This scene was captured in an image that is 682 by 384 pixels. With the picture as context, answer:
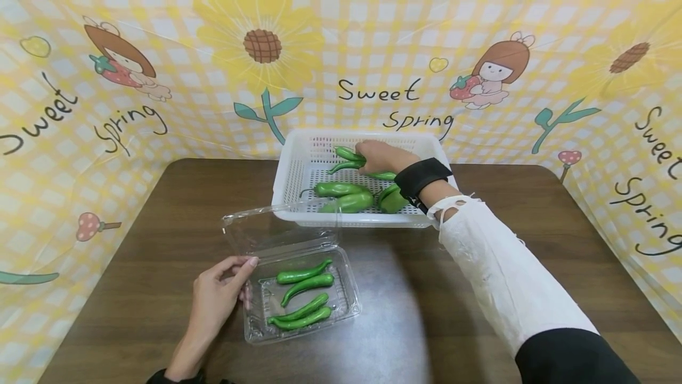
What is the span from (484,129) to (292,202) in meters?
0.470

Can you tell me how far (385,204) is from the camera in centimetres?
55.9

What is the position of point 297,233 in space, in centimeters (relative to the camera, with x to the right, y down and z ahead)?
(-11.2, 9.5, 54.2)

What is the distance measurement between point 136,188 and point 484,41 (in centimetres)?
72.3

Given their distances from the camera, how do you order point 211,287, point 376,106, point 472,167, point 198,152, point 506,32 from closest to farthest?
point 211,287 < point 506,32 < point 376,106 < point 198,152 < point 472,167

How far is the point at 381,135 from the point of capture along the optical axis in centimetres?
62.7

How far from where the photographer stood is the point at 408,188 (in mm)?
402

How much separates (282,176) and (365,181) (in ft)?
0.713

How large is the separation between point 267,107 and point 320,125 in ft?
0.408

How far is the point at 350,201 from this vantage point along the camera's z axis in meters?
0.545

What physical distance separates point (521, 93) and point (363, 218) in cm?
42.0

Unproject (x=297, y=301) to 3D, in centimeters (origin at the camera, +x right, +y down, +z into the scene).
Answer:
(-9.6, 21.6, 46.0)

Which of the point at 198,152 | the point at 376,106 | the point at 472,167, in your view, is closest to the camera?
the point at 376,106

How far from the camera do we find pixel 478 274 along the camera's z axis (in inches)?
12.00

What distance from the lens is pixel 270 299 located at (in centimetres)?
44.8

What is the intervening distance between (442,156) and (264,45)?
1.361ft

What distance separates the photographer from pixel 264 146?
622mm

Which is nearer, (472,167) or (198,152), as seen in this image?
(198,152)

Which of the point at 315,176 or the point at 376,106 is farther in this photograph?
the point at 315,176

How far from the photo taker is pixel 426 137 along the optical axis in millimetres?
613

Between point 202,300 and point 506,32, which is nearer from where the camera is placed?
point 202,300

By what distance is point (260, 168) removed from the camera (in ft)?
2.160

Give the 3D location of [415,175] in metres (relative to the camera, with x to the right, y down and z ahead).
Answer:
(0.098, -0.029, 0.398)
